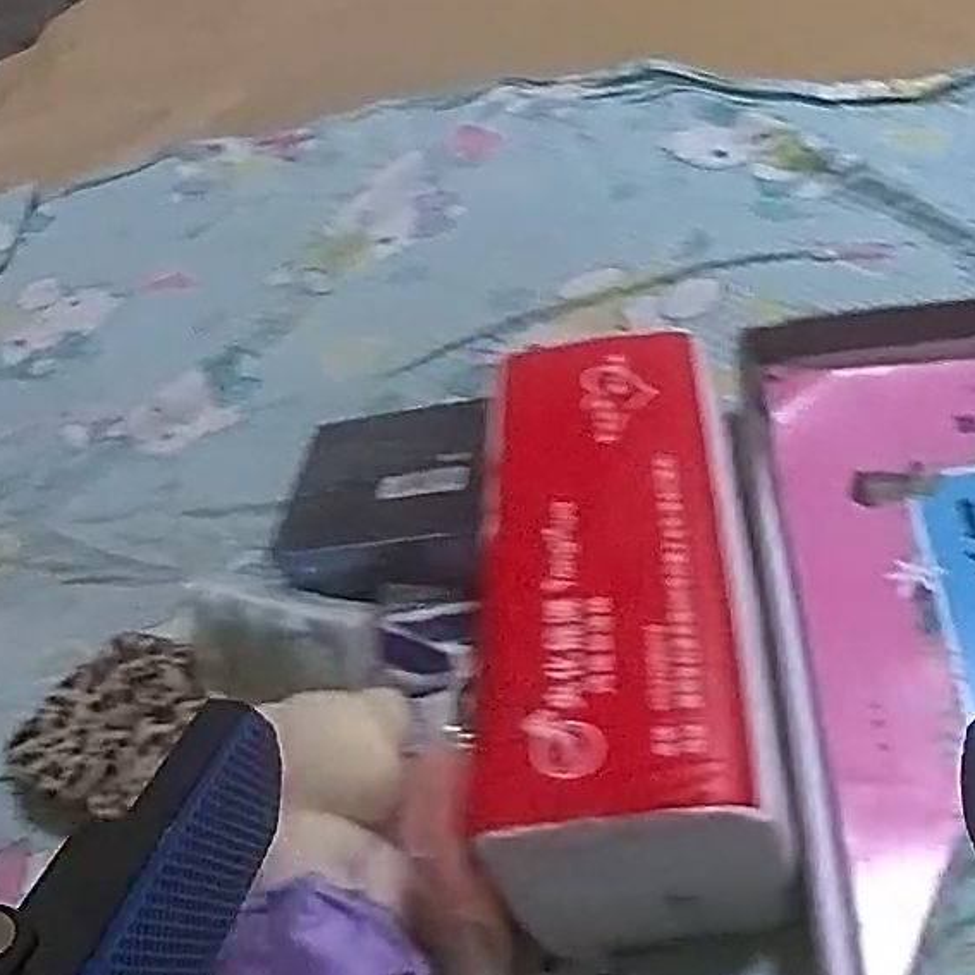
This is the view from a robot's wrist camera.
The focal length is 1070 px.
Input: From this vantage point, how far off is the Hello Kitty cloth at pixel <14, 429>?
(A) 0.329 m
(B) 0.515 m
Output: (B) 0.515 m
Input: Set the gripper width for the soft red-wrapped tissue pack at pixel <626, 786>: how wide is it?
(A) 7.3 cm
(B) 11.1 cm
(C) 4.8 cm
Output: (A) 7.3 cm
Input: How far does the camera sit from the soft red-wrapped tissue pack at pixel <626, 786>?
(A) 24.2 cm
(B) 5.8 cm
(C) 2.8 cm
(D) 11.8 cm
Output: (A) 24.2 cm
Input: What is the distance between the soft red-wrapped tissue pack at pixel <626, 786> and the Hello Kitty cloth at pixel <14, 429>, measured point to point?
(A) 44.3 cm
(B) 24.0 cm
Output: (A) 44.3 cm
